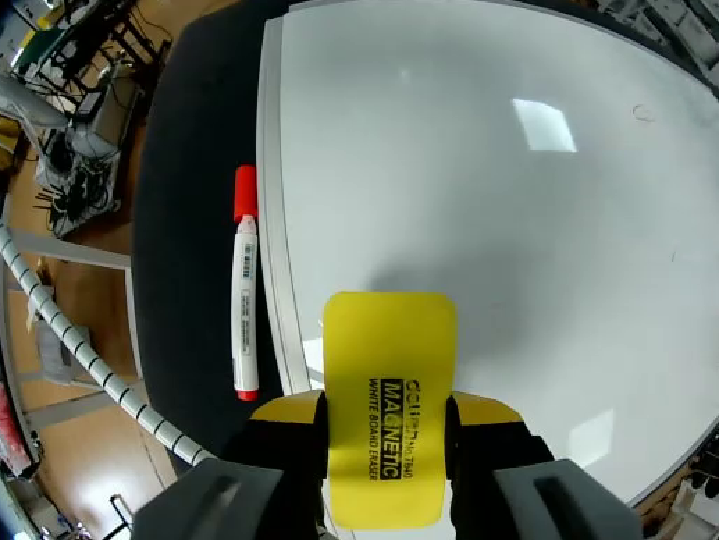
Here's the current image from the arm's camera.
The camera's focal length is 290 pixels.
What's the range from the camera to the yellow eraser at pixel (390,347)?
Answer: approx. 0.095 m
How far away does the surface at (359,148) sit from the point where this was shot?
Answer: approx. 0.180 m
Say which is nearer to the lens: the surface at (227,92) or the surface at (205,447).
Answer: the surface at (205,447)
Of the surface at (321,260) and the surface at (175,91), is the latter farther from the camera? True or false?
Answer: true
